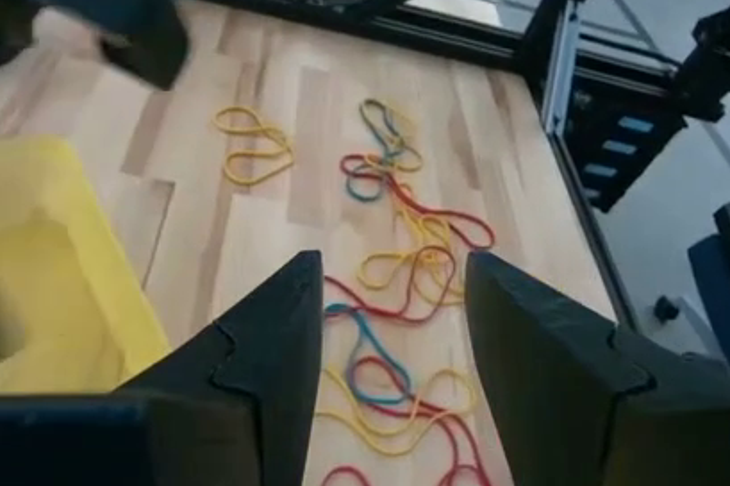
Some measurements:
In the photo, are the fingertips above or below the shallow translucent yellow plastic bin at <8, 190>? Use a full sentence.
The fingertips appear below the shallow translucent yellow plastic bin at <8, 190> in the photo.

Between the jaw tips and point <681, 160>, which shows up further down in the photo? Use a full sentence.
The jaw tips are further down in the photo.

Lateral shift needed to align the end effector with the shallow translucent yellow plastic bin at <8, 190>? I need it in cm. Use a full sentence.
In the left-right direction, the shallow translucent yellow plastic bin at <8, 190> is displaced from the claw by 22.7 cm to the left.

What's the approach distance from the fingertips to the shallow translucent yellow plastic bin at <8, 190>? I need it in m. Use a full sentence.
Looking down the gripper's axis, the fingertips are behind the shallow translucent yellow plastic bin at <8, 190> by 0.246 m.

